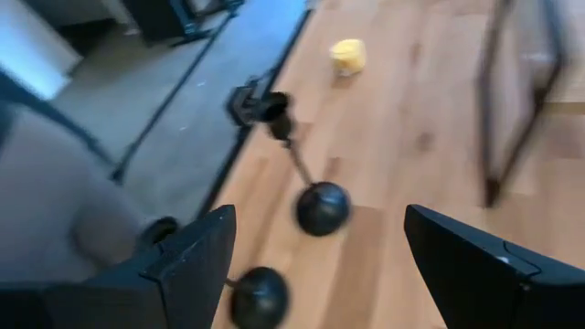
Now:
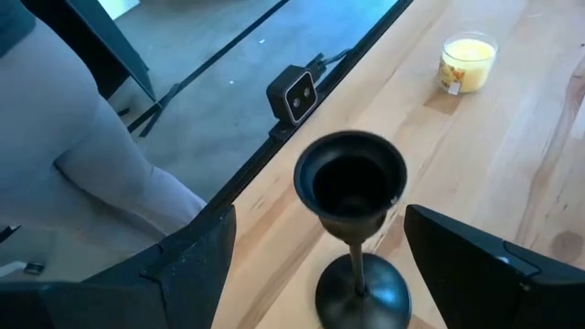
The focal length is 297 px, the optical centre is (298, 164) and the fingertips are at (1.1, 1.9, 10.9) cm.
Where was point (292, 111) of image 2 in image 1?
[245, 117]
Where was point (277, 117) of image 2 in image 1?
[238, 124]
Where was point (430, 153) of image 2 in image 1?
[341, 115]
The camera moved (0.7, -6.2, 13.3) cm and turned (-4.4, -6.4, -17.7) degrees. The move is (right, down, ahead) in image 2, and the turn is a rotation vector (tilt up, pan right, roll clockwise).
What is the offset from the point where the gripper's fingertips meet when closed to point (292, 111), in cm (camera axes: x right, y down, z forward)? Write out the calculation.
Match in image 1: (245, 117)
Lens distortion: small
Without the rotation = (245, 117) rotated by (4.4, 6.4, 17.7) degrees = (298, 85)
Disparity in y = 85 − 111 = -26 px
Pixels from centre = 85 − 164 = -79 px
Depth = (focal length × move down − pixels from centre × move ahead) / disparity = (297 × (-6.2) − (-79) × 13.3) / (-26) = (-1841.4 − (-1050.7)) / (-26) = -790.7 / (-26) = 30.4 cm
Right of the camera = (x − centre x) × depth / focal length = (292 − 298) × 30.4 / 297 = -0.6 cm
Down from the camera = (y − centre y) × depth / focal length = (111 − 164) × 30.4 / 297 = -5.4 cm
Offset = (right, down, depth) − fingertips = (-0.6, -5.4, 30.4) − (1.1, 1.9, 10.9) = (-1.7, -7.3, 19.5) cm
Between the fingers? no
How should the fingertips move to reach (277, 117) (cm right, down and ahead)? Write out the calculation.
Match in image 1: (238, 124)
Lens distortion: small
Without the rotation = (238, 124) rotated by (4.4, 6.4, 17.7) degrees = (289, 90)
Disparity in y = 90 − 117 = -27 px
Pixels from centre = 90 − 164 = -74 px
Depth = (focal length × move down − pixels from centre × move ahead) / disparity = (297 × (-6.2) − (-74) × 13.3) / (-27) = (-1841.4 − (-984.2)) / (-27) = -857.2 / (-27) = 31.7 cm
Right of the camera = (x − centre x) × depth / focal length = (277 − 298) × 31.7 / 297 = -2.2 cm
Down from the camera = (y − centre y) × depth / focal length = (117 − 164) × 31.7 / 297 = -5.0 cm
Offset = (right, down, depth) − fingertips = (-2.2, -5.0, 31.7) − (1.1, 1.9, 10.9) = (-3.3, -6.9, 20.8) cm
Between the fingers? no
